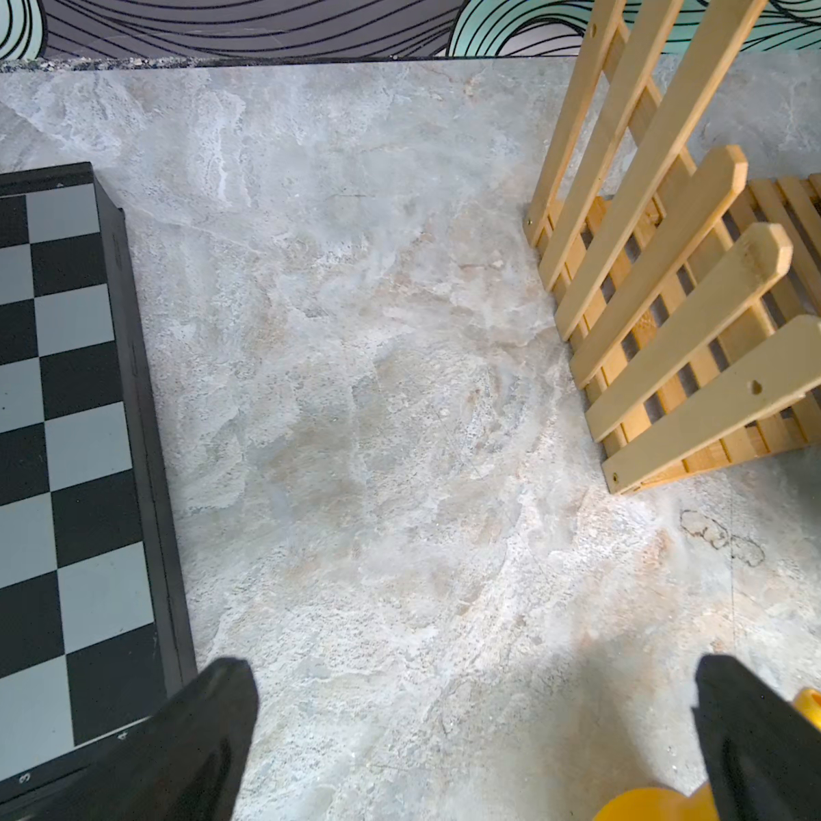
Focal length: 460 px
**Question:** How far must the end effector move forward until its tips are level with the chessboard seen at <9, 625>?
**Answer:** Approximately 7.9 cm

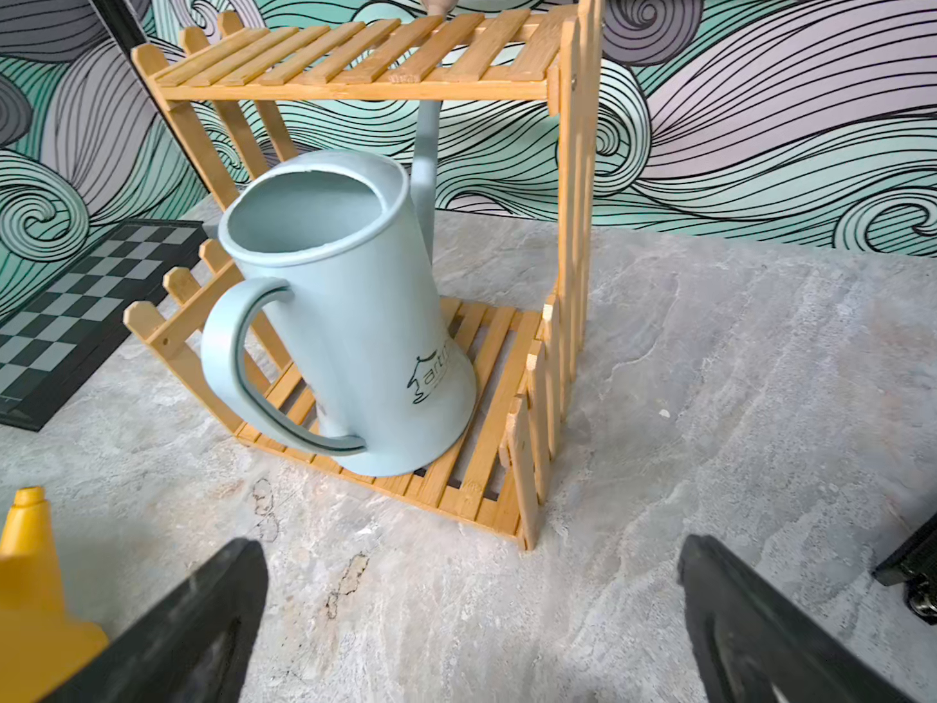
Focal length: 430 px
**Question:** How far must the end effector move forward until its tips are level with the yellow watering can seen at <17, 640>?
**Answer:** Approximately 8.3 cm

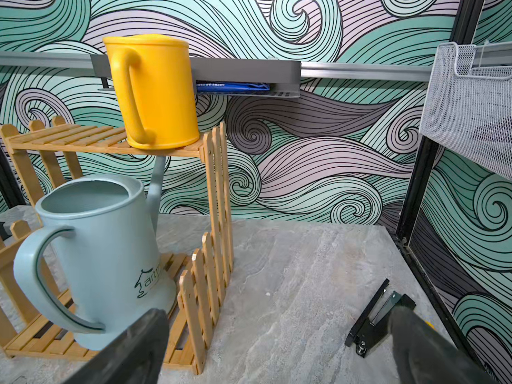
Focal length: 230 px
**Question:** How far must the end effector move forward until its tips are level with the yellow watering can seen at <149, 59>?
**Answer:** Approximately 22.9 cm

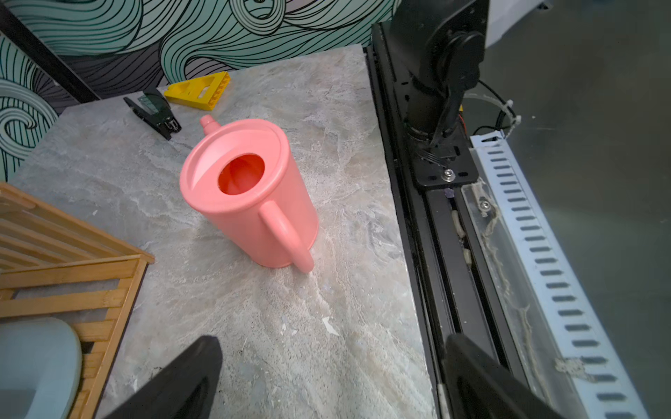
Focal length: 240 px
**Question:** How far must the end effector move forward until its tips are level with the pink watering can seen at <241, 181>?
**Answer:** Approximately 13.4 cm

